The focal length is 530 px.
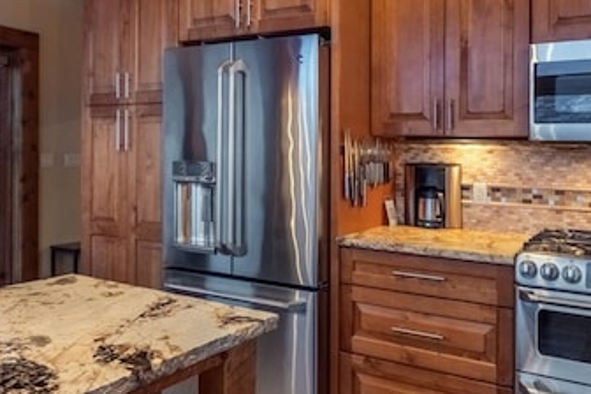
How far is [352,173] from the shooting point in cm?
251

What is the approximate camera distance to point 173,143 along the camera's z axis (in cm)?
290

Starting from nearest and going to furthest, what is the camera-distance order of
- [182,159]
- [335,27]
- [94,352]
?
[94,352] < [335,27] < [182,159]

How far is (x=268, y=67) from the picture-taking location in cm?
251

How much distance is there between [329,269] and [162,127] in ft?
4.06

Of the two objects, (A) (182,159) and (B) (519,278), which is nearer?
(B) (519,278)

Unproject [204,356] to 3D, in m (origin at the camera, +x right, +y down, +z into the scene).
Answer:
(-0.18, 0.32, 1.18)

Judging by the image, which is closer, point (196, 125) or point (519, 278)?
point (519, 278)

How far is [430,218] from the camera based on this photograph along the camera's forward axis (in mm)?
2734

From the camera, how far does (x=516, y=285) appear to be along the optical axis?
2.00 meters

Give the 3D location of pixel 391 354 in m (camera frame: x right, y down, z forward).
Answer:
(0.43, 0.68, 2.37)

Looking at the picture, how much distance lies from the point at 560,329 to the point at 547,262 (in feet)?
0.85

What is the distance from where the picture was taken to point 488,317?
2.10 meters

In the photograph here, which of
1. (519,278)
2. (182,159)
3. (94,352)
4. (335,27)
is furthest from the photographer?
(182,159)

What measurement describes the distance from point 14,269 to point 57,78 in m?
1.59

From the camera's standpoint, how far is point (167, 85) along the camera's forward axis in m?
2.90

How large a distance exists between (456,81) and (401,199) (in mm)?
748

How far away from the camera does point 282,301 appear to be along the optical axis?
8.39ft

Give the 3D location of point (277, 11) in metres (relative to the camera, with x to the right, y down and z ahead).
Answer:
(-0.08, -0.92, 2.58)

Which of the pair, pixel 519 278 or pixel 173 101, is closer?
pixel 519 278

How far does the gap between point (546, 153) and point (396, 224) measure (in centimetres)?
85

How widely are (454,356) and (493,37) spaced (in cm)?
141

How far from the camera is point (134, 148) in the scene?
322cm
